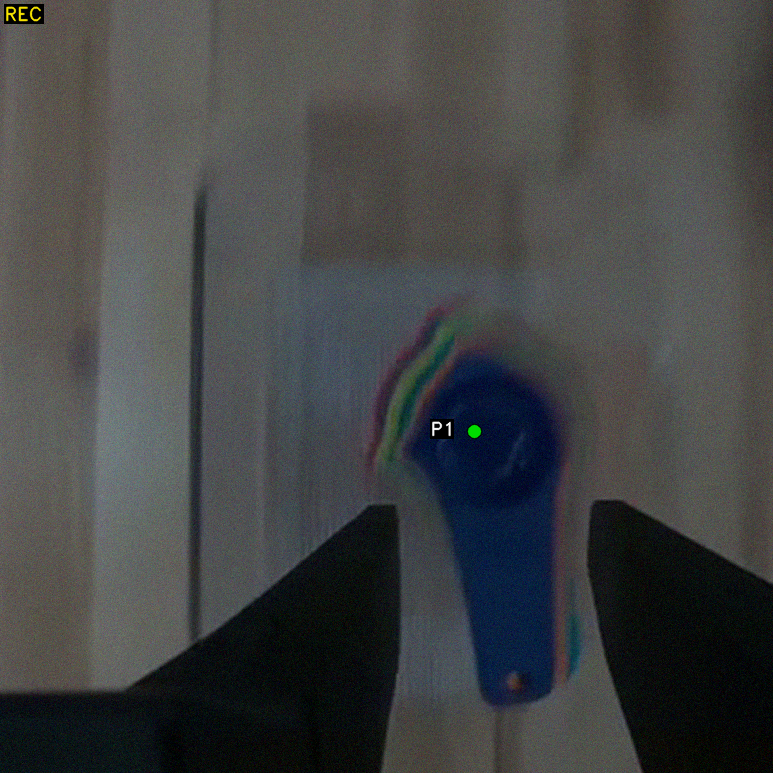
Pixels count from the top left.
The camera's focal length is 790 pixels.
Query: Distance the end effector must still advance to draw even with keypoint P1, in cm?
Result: Approximately 17.3 centimetres
